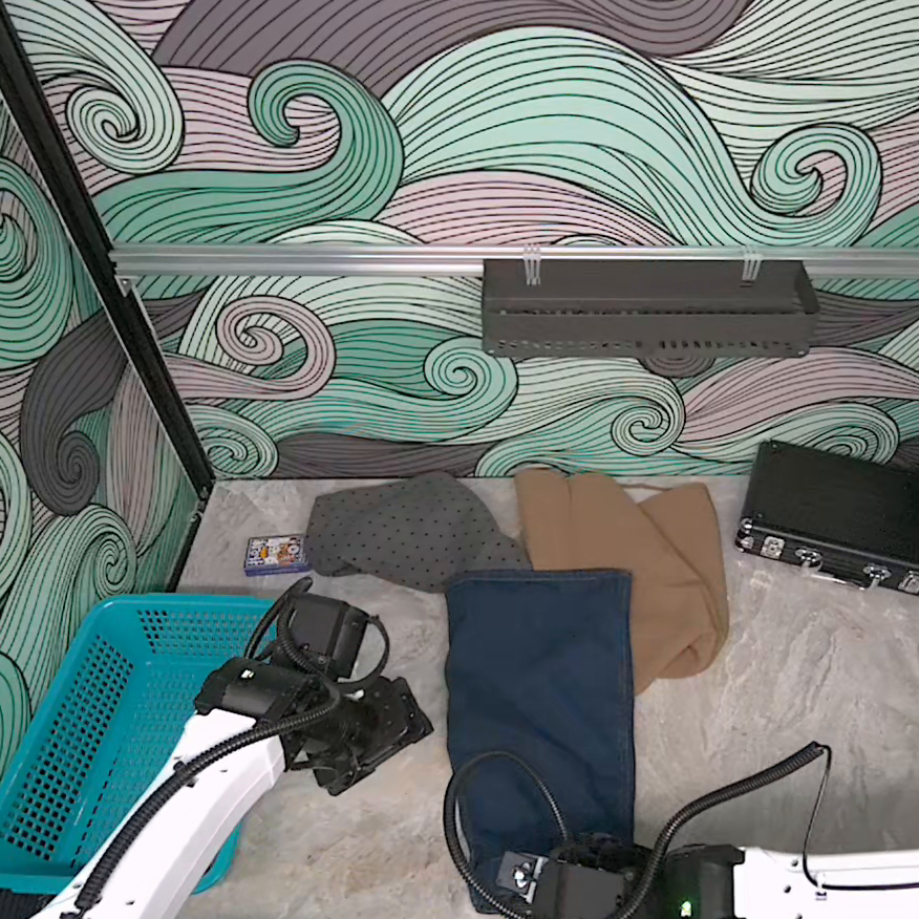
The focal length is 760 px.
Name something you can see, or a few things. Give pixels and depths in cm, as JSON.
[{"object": "small playing card box", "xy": [262, 555], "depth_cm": 111.5}]
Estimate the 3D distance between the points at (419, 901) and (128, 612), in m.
0.51
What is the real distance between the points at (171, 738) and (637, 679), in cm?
59.2
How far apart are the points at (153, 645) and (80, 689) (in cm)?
11.0
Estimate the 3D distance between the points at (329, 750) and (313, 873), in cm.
26.1
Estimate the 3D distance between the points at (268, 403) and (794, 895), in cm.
99.2
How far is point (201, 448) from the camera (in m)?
1.23
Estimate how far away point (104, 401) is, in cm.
100.5
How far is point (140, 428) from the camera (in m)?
1.09
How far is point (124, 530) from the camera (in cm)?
105.3
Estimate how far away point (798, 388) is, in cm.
115.5
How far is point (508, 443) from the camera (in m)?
1.22
